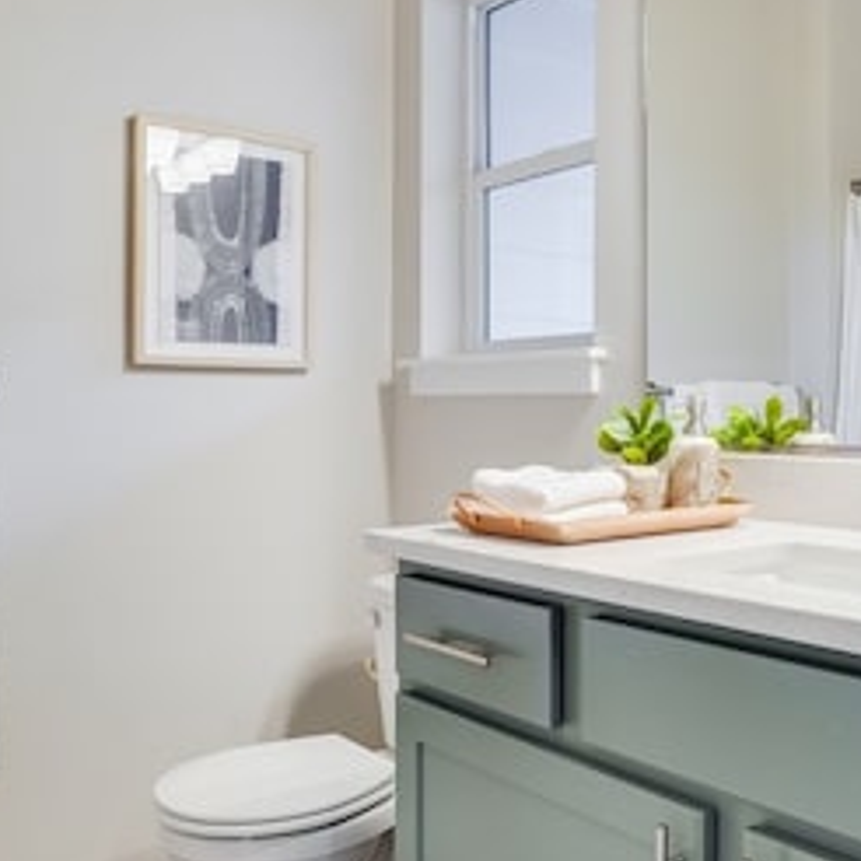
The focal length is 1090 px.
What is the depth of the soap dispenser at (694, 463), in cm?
172.2
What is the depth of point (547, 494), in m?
1.536
